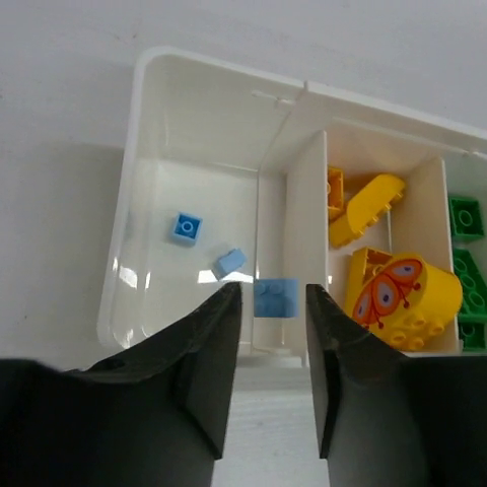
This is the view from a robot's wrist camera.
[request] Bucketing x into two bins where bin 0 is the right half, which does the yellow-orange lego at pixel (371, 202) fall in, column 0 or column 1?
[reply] Column 0.
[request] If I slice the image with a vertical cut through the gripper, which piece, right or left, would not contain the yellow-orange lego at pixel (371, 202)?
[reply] Left.
